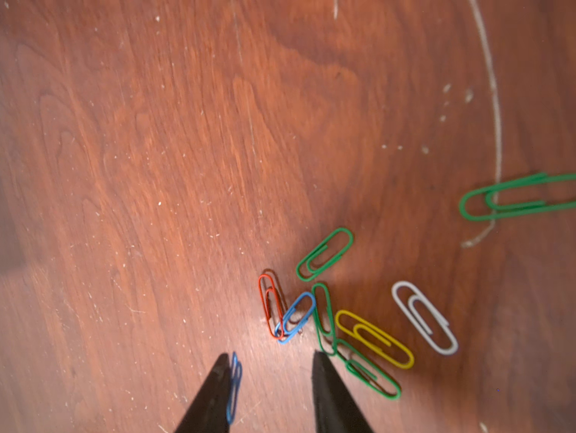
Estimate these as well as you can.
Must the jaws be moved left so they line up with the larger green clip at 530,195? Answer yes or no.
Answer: no
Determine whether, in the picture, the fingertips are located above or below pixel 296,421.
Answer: above
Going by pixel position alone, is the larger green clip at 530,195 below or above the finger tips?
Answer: above
